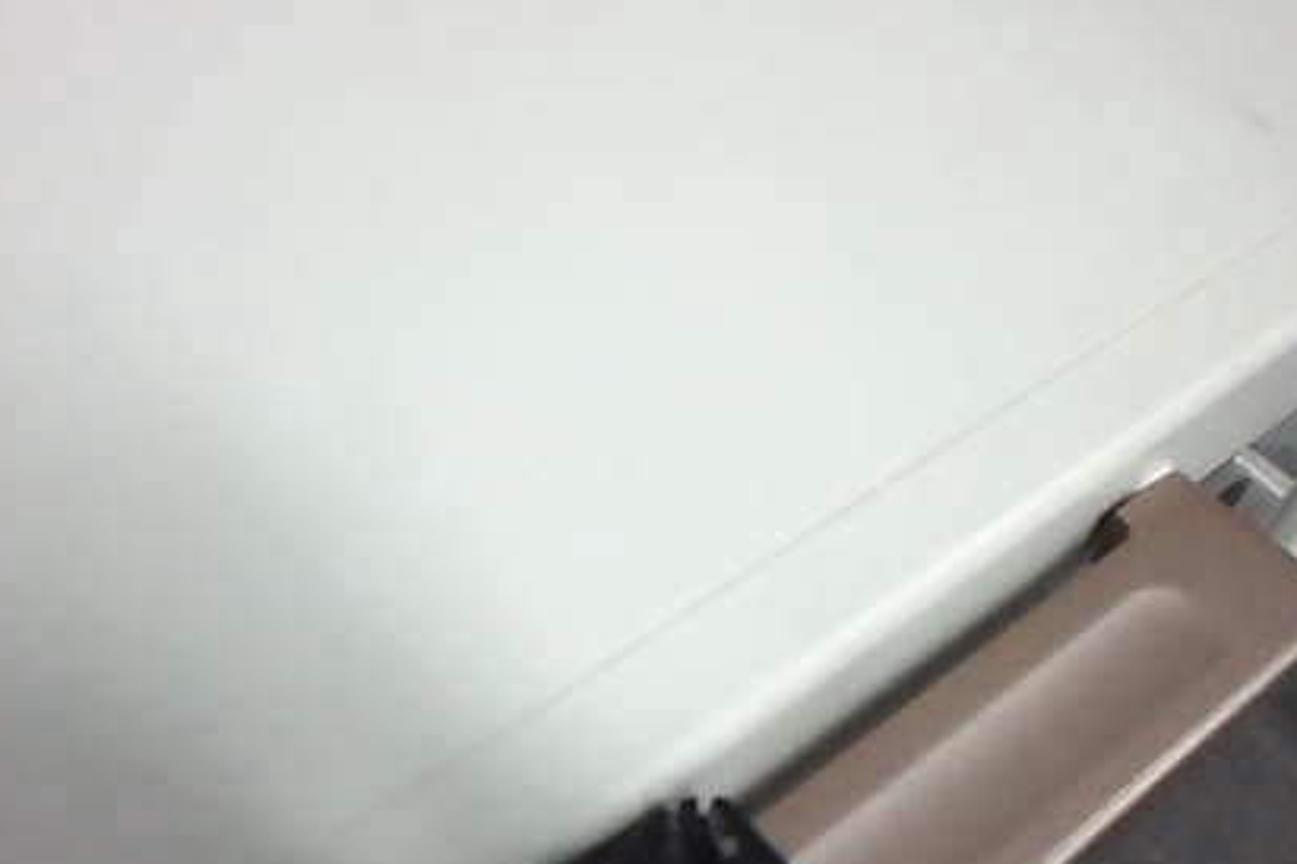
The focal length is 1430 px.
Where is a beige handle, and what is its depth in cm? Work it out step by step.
Location: (1054, 716)
Opposite edges: (991, 642), (1134, 803)
Size in the image = sqrt((1134 - 991)^2 + (803 - 642)^2) = 215 px
Actual size ≈ 2.3 cm
Distance from the camera = focal length * actual size / size in the image = 1430 * 2.3 / 215 = 15.3 cm
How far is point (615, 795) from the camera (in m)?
0.134
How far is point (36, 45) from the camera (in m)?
0.193
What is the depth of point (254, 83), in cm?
19.1
